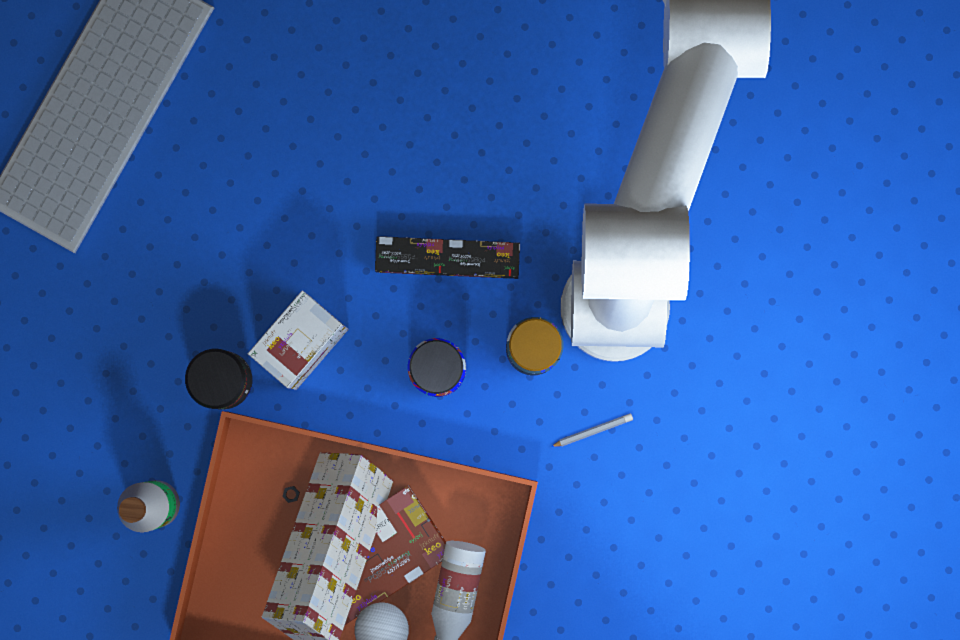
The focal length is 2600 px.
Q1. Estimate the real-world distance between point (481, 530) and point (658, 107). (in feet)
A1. about 2.2 feet

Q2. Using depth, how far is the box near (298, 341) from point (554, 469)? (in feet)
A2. about 1.3 feet

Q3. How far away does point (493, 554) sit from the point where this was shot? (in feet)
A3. about 10.7 feet

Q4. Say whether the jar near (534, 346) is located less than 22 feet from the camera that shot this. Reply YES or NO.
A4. YES

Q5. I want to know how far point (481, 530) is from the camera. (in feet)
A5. about 10.7 feet

